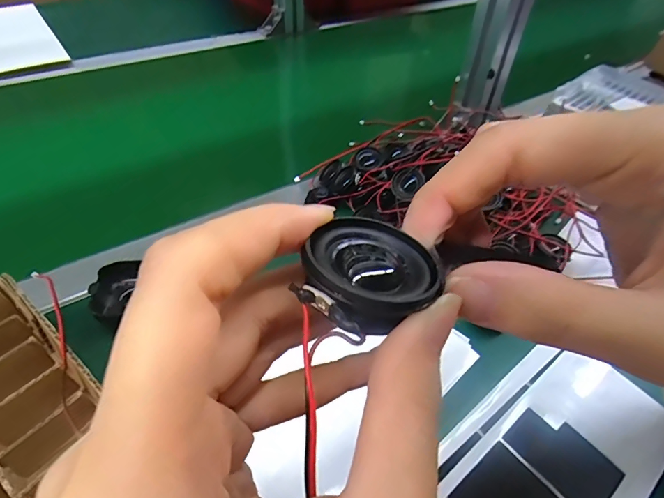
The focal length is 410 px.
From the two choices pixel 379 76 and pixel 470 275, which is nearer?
pixel 470 275

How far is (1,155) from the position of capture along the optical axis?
1.01m

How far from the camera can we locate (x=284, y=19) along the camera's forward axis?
744mm

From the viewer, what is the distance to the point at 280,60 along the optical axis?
0.80 meters

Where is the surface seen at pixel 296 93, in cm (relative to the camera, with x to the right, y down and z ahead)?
(-7.4, -32.3, 85.8)

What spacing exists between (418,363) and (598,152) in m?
0.06

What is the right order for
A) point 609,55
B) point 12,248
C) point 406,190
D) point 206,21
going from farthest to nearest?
1. point 12,248
2. point 206,21
3. point 609,55
4. point 406,190

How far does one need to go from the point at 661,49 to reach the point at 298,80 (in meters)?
0.59

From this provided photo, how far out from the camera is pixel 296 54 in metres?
0.81

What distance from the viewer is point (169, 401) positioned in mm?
61

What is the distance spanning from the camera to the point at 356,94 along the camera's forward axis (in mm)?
895

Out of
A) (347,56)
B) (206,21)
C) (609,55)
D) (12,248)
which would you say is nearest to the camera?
(609,55)

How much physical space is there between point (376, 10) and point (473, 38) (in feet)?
1.77

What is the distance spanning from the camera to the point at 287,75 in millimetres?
827

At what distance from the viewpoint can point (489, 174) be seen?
0.322ft

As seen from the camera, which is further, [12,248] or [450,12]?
[12,248]

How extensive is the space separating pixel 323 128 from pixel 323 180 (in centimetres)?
53.2

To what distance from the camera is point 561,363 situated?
0.990 feet

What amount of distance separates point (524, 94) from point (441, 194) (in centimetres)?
86.2

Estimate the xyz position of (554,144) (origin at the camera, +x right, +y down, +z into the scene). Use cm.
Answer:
(5.0, -2.3, 9.3)

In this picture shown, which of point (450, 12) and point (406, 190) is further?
point (450, 12)

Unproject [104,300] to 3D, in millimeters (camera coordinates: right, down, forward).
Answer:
(-168, 38, 307)

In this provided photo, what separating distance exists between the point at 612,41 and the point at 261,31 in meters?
0.59
